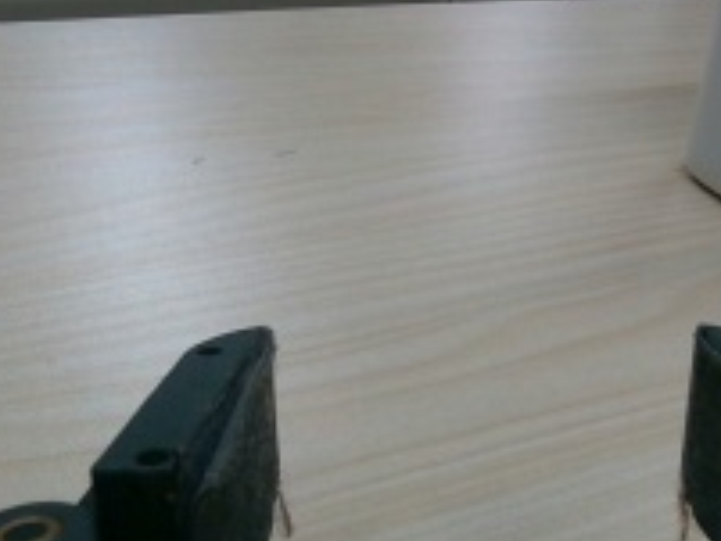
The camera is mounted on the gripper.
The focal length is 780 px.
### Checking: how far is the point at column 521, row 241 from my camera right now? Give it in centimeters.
25.2

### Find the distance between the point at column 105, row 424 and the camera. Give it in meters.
0.177

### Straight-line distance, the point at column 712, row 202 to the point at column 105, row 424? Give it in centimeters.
22.2

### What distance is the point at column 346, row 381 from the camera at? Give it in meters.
0.192

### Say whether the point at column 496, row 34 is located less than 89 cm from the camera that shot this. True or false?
true

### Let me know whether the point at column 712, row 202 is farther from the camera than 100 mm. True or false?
true

